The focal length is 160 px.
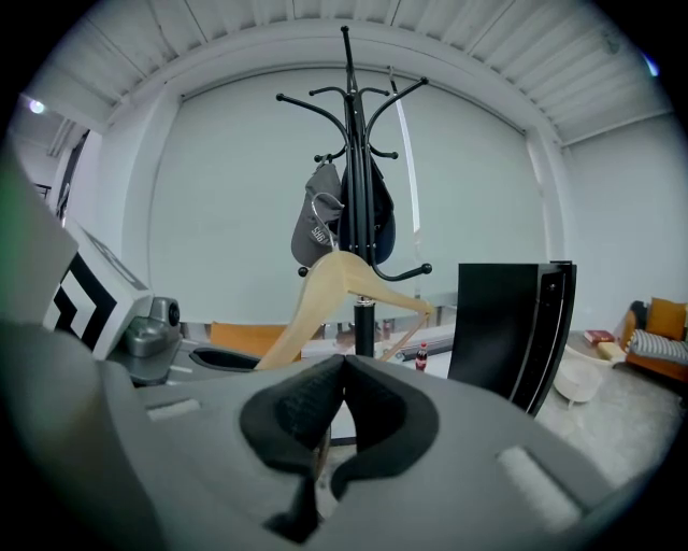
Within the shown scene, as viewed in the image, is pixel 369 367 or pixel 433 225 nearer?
pixel 369 367

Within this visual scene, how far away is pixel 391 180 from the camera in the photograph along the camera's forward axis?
0.800 m

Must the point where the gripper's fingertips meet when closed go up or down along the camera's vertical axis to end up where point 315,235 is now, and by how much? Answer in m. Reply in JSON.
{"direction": "up", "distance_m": 0.149}

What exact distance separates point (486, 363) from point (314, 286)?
743mm

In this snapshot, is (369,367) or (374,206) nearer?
(369,367)

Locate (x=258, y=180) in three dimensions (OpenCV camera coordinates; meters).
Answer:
(-0.455, -0.499, 0.724)

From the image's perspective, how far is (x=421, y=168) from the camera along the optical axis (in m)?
0.812

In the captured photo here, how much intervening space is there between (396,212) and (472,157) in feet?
2.740

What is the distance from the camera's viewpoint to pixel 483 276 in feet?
1.678

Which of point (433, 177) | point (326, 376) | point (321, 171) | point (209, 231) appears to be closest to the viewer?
point (326, 376)

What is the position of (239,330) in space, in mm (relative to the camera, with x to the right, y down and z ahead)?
(-428, 226, 570)

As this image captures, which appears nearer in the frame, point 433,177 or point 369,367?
point 369,367

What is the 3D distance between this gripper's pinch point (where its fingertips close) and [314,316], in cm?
4.3

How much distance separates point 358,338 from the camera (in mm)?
365

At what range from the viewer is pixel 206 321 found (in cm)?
74.3

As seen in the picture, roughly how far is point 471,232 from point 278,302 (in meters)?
1.211

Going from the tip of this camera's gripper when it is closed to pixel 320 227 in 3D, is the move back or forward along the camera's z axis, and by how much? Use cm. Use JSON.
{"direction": "forward", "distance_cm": 25.1}

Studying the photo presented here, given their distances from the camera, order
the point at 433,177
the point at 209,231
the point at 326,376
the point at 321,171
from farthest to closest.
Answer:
the point at 433,177 > the point at 209,231 > the point at 321,171 > the point at 326,376

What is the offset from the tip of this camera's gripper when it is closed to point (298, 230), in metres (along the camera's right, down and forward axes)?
(-0.116, -0.169, 0.302)

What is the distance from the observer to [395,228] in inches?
14.11

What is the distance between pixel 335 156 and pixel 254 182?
59.7cm

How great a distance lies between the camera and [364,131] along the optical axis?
31.8cm

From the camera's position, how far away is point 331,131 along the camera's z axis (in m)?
0.739

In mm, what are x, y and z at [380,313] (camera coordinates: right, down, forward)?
(183, 203, 829)

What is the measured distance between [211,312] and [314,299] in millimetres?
955

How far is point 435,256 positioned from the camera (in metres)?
0.849

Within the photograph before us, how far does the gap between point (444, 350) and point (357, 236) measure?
1.138m
